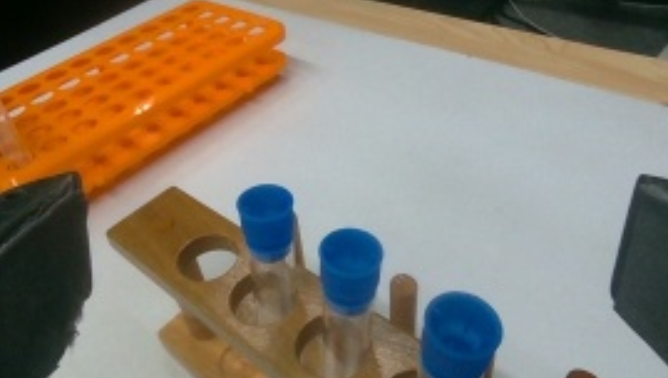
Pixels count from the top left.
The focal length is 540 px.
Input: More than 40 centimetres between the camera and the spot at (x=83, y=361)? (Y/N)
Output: N
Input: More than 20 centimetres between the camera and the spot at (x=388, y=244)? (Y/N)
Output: Y
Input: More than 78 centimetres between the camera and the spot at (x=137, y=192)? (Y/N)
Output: N
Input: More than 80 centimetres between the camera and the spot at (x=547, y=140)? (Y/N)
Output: N
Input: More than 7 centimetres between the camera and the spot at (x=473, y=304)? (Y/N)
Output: Y
